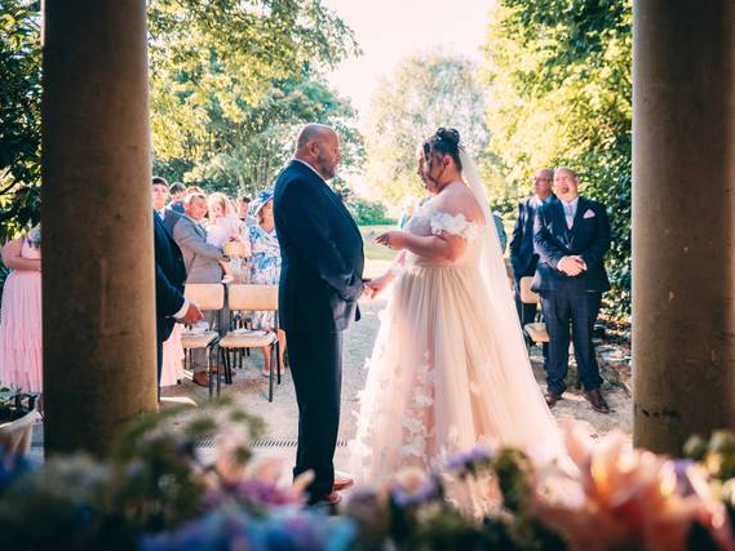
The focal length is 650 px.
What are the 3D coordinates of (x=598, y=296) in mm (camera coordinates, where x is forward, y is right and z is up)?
(6736, 2421, -216)

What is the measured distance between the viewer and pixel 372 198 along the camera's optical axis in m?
36.8

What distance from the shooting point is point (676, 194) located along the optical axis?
1.92 metres

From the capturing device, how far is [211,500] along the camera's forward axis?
109 cm

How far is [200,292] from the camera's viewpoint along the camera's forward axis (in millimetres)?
7448

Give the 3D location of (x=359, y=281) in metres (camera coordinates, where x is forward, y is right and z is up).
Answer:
(4.03, -0.05, -0.04)

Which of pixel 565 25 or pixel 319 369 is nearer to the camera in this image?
pixel 319 369

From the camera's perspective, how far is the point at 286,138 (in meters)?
26.9

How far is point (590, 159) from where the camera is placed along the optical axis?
920 centimetres

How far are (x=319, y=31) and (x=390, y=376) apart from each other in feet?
19.6

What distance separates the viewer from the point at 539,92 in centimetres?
902

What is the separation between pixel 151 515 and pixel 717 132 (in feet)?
5.93

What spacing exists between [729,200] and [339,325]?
2.52 metres

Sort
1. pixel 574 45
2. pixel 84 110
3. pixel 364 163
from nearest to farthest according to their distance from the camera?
pixel 84 110 → pixel 574 45 → pixel 364 163

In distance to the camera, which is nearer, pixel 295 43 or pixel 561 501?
pixel 561 501

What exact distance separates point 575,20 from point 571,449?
7.28 meters

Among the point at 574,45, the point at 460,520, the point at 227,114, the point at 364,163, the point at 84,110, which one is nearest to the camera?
the point at 460,520

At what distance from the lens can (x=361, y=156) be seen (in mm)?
32264

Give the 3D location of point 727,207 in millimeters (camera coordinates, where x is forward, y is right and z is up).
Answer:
(1908, 1073, 204)

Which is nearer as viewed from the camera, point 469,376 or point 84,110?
point 84,110

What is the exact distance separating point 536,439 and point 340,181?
2600 centimetres

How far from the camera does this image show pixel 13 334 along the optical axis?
19.7 feet

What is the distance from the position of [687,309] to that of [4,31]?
3.74 meters
